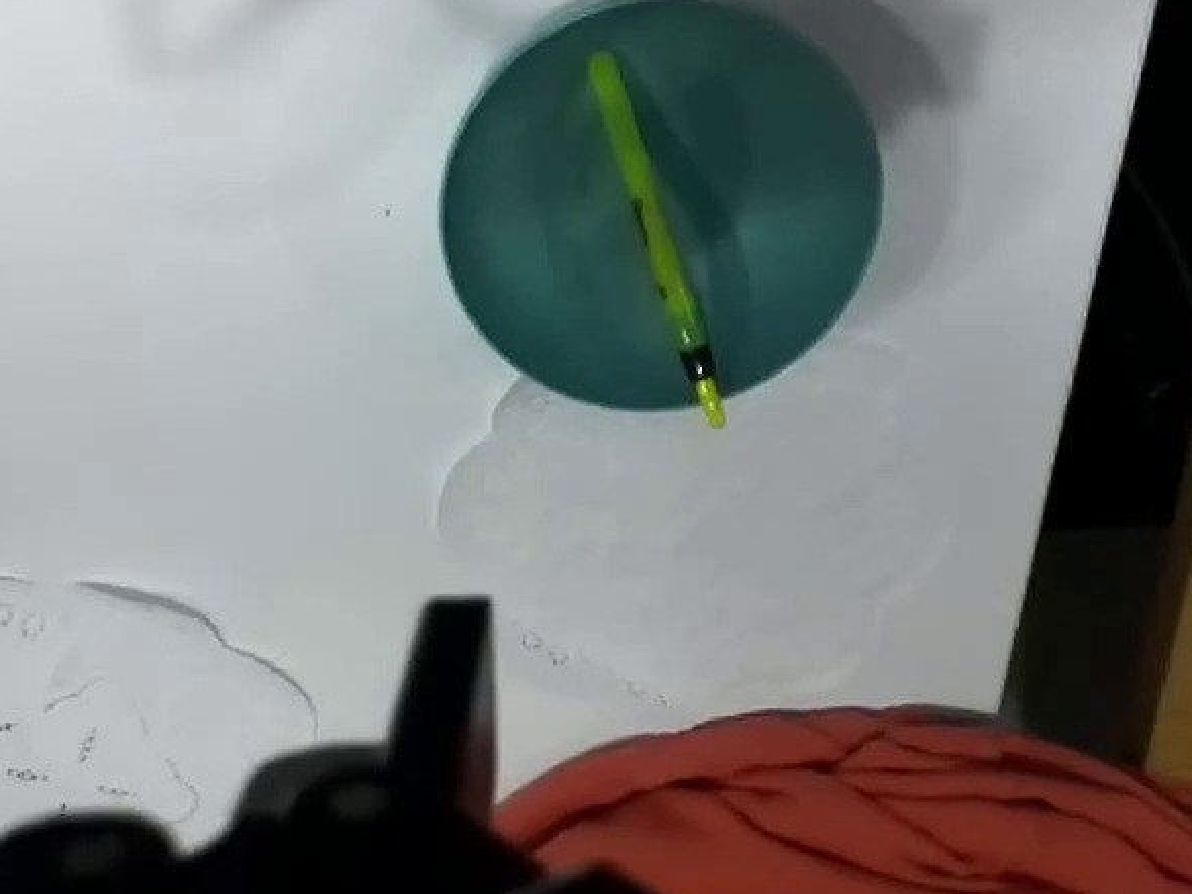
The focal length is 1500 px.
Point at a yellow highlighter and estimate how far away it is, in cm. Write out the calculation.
Position in the image: (605, 64)
Endpoints: (597, 54), (719, 427)
Apparent size = √((719 − 597)² + (427 − 54)²) = 392 px
Real size ≈ 16.4 cm
Depth = focal length × real size ÷ apparent size = 1500 × 16.4 ÷ 392 = 62.8 cm
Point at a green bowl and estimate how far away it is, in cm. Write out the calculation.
Position in the image: (750, 109)
Endpoints: (566, 393), (756, 11)
Apparent size = √((756 − 566)² + (393 − 11)²) = 427 px
Real size ≈ 17.2 cm
Depth = focal length × real size ÷ apparent size = 1500 × 17.2 ÷ 427 = 60.4 cm
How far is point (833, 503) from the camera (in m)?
0.739
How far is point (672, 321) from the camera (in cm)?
63.4
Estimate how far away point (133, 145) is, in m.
0.598
